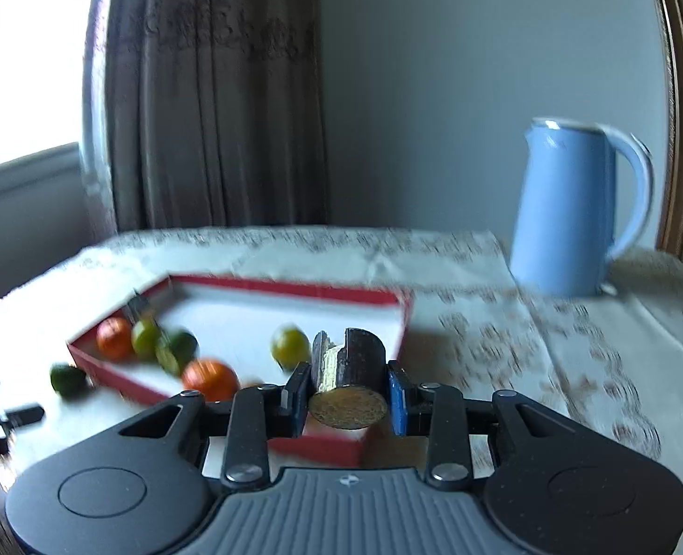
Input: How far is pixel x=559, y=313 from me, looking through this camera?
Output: 14.2 in.
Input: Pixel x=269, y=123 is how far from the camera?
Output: 46.8 in.
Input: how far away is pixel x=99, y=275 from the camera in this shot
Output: 20.9 in.
